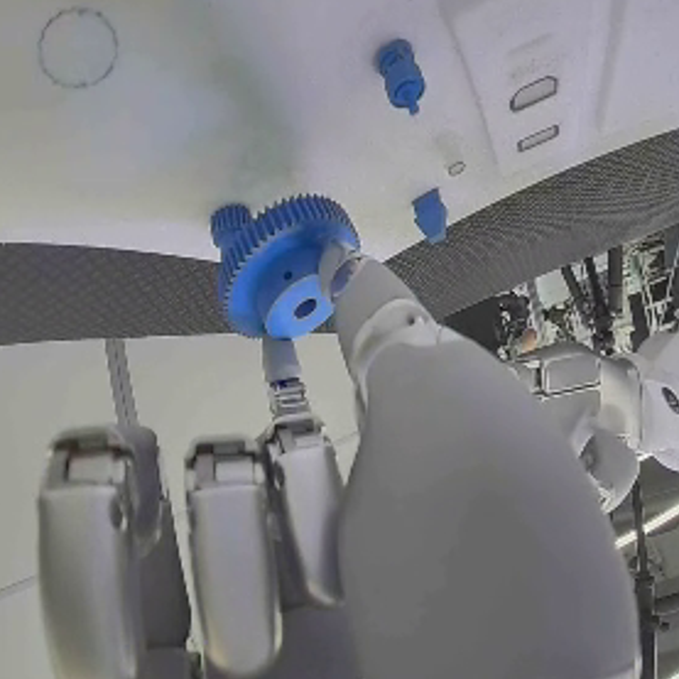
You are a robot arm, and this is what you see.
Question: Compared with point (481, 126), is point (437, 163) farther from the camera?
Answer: Yes.

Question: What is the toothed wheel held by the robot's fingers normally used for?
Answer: It is normally used to pass rotation and torque to another toothed part in a machine.

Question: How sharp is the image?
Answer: The image is somewhat soft and grainy, with little fine detail.

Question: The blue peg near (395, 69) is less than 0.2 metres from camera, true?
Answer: Yes.

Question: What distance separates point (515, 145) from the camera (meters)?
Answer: It's about 0.162 metres away.

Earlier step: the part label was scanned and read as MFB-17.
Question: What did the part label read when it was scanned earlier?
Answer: The part label read MFB-17.

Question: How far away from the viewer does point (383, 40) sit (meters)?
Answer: 0.099 metres from the camera.

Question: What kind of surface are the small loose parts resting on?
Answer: They are resting on a smooth, pale whitish surface with a dark mesh-like edge.

